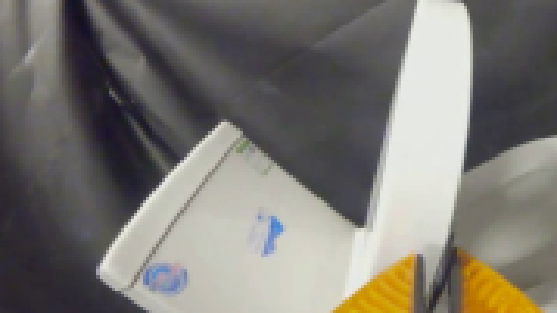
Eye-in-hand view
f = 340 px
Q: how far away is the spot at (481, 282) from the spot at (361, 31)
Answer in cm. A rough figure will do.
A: 66
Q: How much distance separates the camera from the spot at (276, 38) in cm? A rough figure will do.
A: 73
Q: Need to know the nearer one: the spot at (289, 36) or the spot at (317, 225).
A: spot at (317, 225)
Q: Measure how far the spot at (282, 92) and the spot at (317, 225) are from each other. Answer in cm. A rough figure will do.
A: 39
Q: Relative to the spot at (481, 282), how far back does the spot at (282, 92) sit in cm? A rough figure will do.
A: 71
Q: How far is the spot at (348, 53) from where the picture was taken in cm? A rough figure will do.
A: 69
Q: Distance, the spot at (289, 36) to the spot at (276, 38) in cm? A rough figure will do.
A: 3
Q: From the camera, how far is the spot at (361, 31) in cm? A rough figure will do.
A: 65
